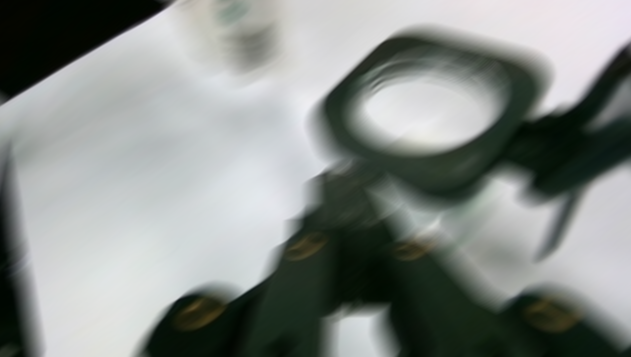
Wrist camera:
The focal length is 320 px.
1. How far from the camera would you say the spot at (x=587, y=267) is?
That's 15.3 cm.
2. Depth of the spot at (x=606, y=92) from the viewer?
9.7 cm or so.
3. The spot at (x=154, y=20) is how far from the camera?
I'd estimate 42.6 cm.
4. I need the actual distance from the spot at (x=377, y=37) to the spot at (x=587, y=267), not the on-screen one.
Roughly 22.9 cm in a straight line.
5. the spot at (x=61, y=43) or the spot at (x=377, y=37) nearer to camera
The spot at (x=377, y=37) is closer to the camera.
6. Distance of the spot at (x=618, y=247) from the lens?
Around 15.5 cm.
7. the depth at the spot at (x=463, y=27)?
Roughly 27.1 cm from the viewpoint.
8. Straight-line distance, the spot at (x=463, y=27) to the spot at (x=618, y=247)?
Around 19.9 cm.
